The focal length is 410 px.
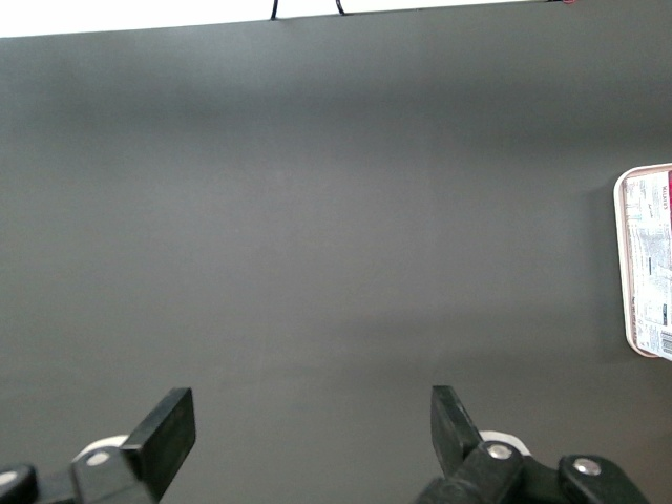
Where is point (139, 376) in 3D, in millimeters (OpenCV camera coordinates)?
(-291, 173, 590)

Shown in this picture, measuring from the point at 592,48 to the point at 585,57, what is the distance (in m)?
0.015

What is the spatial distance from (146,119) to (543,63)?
22.05 inches

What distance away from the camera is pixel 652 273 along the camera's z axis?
20.47 inches

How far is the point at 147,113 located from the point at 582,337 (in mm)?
694

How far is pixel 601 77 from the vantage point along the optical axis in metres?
0.563

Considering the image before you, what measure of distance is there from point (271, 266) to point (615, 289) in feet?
1.605

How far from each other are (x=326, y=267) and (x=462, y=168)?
236 mm

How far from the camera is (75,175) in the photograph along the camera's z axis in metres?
0.574

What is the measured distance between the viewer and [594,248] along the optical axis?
1.876 feet

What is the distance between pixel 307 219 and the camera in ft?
1.887

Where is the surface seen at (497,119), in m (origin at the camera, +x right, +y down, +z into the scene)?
(0.220, -0.193, 0.565)

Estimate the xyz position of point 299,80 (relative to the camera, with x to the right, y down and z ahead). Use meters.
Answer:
(-0.055, -0.247, 0.566)

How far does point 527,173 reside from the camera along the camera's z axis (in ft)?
1.866

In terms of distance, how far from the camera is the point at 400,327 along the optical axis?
583 mm

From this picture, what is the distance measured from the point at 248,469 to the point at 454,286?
0.408m

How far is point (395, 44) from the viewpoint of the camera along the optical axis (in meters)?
0.564

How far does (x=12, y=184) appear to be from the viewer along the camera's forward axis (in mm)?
574
